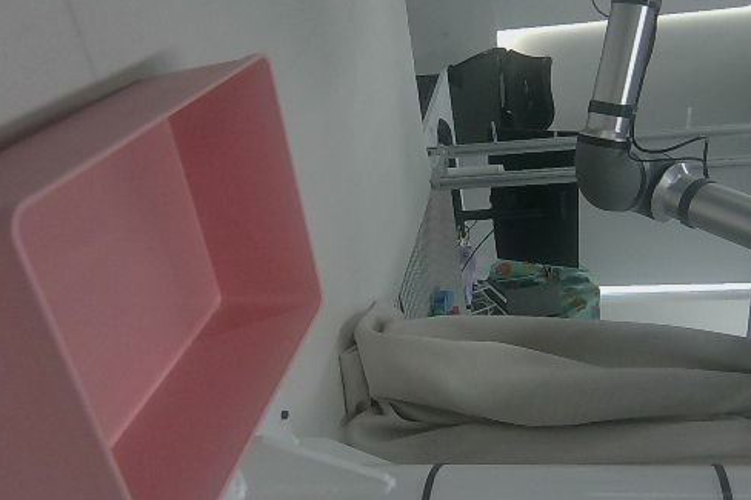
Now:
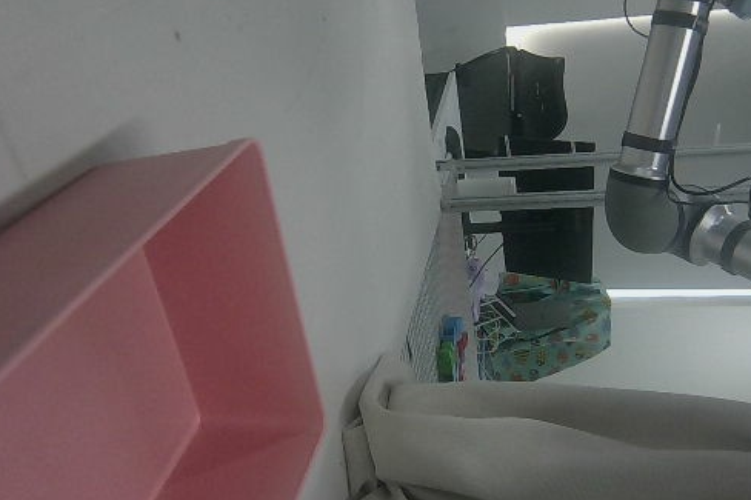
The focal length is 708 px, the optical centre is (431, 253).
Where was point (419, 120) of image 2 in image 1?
[409, 101]
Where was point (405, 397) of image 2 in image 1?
[395, 328]
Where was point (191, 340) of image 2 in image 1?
[214, 229]
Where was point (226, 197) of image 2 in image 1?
[244, 103]
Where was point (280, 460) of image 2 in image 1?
[287, 324]
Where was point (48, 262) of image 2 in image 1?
[123, 114]
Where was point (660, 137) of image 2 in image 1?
[622, 103]
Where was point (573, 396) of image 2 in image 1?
[543, 325]
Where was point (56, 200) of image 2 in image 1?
[117, 93]
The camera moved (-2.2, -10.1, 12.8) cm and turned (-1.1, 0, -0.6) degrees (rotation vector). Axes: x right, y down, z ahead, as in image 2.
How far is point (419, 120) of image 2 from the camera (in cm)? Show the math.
Match in image 1: (409, 101)
Lens distortion: small
With the camera's turn undone = (409, 101) rotated by (1.1, 0, 0.6) degrees = (411, 86)
Shift in y = 86 - 120 = -34 px
Pixels from centre = 86 - 253 = -167 px
Depth = (focal length * move down - pixels from centre * move ahead) / shift = (708 * (-10.1) - (-167) * 12.8) / (-34) = (-7150.8 - (-2137.6)) / (-34) = -5013.2 / (-34) = 147.4 cm
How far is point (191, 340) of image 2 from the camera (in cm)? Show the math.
Match in image 1: (214, 229)
Lens distortion: small
With the camera's turn undone = (214, 229) rotated by (1.1, 0, 0.6) degrees = (214, 213)
Shift in y = 213 - 340 = -127 px
Pixels from centre = 213 - 253 = -40 px
Depth = (focal length * move down - pixels from centre * move ahead) / shift = (708 * (-10.1) - (-40) * 12.8) / (-127) = (-7150.8 - (-512)) / (-127) = -6638.8 / (-127) = 52.3 cm
